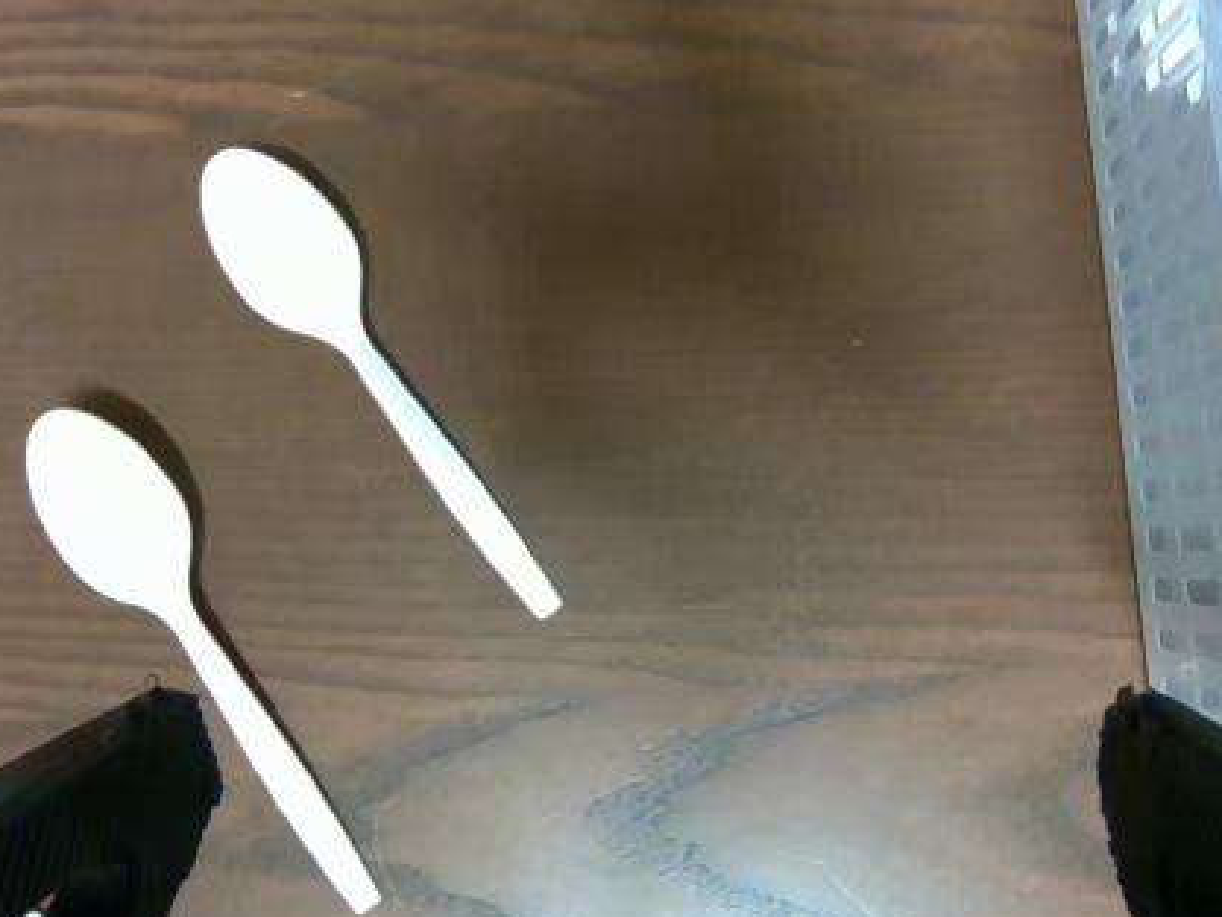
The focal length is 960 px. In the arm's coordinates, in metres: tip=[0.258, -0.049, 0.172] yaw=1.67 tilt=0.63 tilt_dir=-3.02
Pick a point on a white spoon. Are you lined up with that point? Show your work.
White spoon: pixel (279, 235)
Going straight down, the gripper lands at: (647, 633)
Error right in the picture ≈ -0.115 m
Error up in the picture ≈ 0.118 m
Picture right, in the arm's axes = (cos(yaw), sin(yaw)) = (cos(1.67), sin(1.67)) = (-0.099, 0.995)
Picture up, in the arm's axes = (-sin(yaw), cos(yaw)) = (-0.995, -0.099)
Move = error right * picture right + error up * picture up = -0.115 * (-0.099, 0.995) + 0.118 * (-0.995, -0.099) = (-0.106, -0.126) m
Goal = tip + move = (0.258, -0.049) + (-0.106, -0.126) = (0.152, -0.175) m
Distance to move = sqrt((-0.106)^2 + (-0.126)^2) = 0.165 m
Lined up (within 0.02 m)? 0.165 >= 0.02, so no
